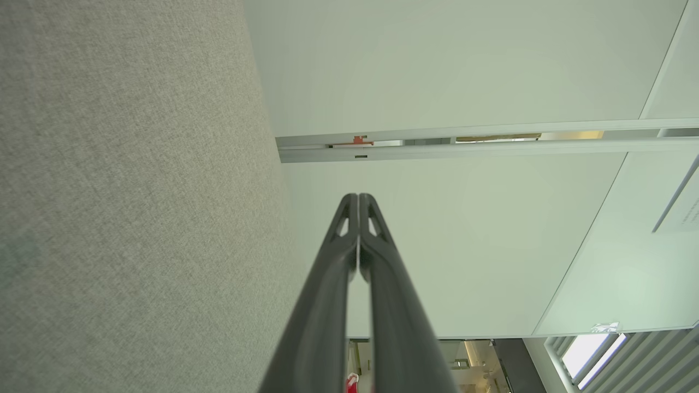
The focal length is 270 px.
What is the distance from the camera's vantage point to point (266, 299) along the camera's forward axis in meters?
0.336

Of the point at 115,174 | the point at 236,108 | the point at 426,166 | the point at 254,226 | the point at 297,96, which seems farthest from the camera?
the point at 426,166

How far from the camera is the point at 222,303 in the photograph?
24.4 centimetres

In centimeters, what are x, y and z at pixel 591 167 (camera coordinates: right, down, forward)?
(67.4, -5.4, 71.7)

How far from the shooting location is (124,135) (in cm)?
15.4

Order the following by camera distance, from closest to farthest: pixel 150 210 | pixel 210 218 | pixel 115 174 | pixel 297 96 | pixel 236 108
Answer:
pixel 115 174
pixel 150 210
pixel 210 218
pixel 236 108
pixel 297 96

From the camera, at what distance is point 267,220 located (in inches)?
13.97

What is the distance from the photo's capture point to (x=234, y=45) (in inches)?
11.42

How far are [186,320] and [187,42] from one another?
21.8 centimetres

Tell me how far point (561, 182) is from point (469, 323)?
2.272 feet

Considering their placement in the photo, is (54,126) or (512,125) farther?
(512,125)

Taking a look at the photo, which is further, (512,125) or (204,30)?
(512,125)

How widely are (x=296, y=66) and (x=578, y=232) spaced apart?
977mm

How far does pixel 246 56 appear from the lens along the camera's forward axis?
12.62 inches

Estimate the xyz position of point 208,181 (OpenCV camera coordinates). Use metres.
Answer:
(-0.122, -0.005, 0.230)

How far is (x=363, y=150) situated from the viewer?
75.0 centimetres

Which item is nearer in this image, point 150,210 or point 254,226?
point 150,210

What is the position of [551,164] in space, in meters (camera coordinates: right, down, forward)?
(0.560, -0.065, 0.724)

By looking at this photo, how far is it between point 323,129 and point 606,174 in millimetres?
804

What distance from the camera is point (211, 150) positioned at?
23.7 centimetres

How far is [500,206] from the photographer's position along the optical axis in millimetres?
811

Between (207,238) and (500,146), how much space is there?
74.3cm

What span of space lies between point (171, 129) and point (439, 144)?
0.664 meters
